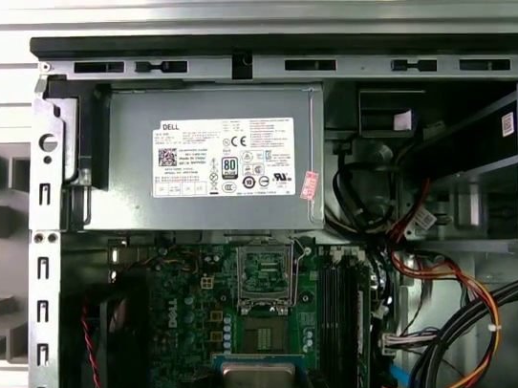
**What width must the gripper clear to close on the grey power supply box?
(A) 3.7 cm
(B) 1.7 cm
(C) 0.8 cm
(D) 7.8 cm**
D

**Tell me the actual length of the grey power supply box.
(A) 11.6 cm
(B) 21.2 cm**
A

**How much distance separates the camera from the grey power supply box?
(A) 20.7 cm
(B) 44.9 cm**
A

